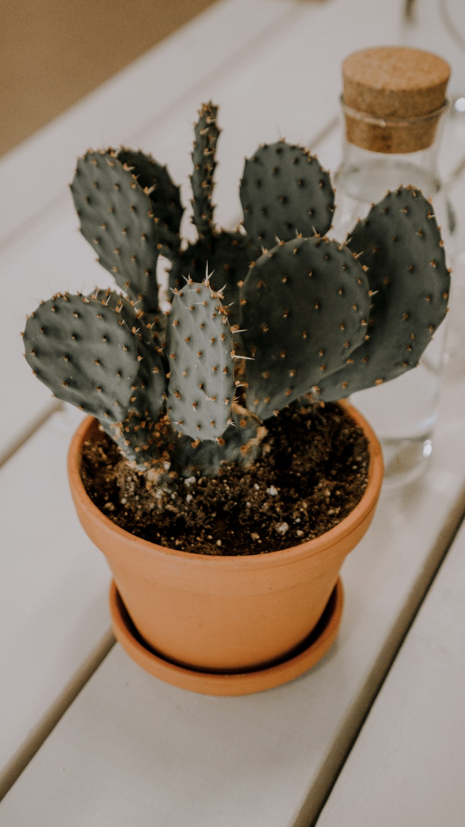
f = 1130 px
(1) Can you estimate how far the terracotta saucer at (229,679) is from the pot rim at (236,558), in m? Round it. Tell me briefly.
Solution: Around 0.08 m.
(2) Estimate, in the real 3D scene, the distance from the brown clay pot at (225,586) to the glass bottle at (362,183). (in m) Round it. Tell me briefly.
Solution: Approximately 0.24 m.
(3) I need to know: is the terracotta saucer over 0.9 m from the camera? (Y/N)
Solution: N
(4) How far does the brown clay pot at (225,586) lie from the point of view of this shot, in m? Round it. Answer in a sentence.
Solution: It's 0.41 m away.
